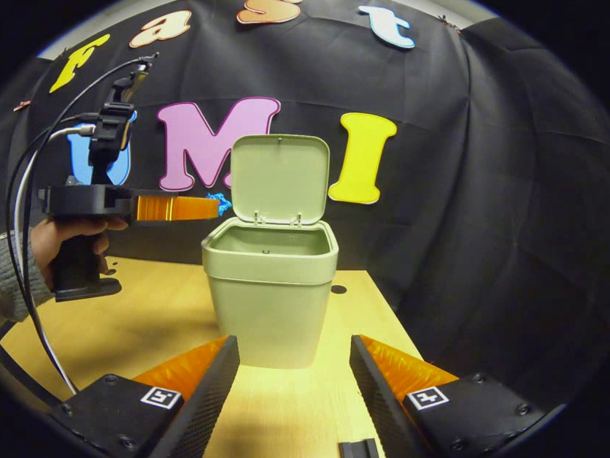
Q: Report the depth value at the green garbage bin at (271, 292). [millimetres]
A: 319 mm
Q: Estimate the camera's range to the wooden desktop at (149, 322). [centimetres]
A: 46.1 cm
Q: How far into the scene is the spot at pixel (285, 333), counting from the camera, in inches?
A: 13.7 in
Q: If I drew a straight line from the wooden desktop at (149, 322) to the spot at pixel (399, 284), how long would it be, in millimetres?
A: 864 mm
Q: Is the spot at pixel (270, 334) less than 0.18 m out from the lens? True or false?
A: false
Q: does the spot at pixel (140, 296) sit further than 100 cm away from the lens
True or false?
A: false
